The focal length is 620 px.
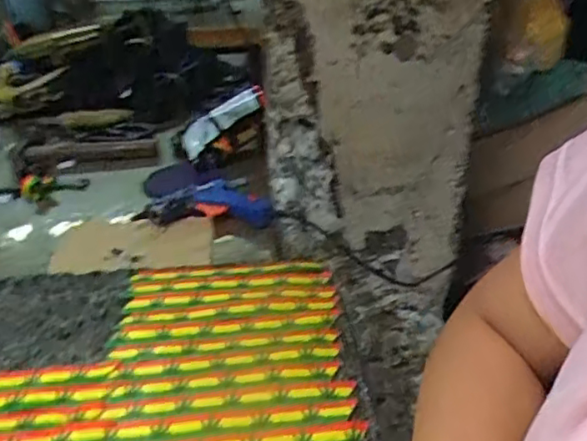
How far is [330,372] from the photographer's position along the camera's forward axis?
0.454 meters

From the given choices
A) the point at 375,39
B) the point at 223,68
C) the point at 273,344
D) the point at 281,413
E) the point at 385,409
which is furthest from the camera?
the point at 223,68

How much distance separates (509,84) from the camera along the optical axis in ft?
2.382

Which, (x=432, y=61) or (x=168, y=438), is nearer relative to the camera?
(x=168, y=438)

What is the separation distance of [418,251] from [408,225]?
0.114 feet

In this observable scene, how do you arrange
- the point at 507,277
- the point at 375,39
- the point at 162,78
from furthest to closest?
the point at 162,78 > the point at 375,39 > the point at 507,277

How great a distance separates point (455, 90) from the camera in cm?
62.6

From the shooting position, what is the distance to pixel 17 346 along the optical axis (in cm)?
48.1

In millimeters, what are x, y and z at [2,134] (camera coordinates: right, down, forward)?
(-428, -127, 914)

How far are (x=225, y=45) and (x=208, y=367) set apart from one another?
42.75 inches

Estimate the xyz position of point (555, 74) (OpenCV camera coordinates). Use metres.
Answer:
(0.321, -0.178, 0.760)

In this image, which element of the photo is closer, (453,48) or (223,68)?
(453,48)

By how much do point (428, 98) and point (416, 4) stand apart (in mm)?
93

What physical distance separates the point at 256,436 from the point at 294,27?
1.201 feet

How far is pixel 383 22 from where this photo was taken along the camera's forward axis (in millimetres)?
587

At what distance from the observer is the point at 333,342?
19.03 inches

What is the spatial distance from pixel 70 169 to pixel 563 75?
633 mm

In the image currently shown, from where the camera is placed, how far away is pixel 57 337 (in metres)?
0.490

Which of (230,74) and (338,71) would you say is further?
(230,74)

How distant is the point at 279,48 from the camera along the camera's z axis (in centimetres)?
60.1

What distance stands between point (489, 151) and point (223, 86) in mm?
620

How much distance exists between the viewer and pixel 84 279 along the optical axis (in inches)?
22.11

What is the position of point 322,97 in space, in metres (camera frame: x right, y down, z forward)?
(0.029, -0.123, 0.620)
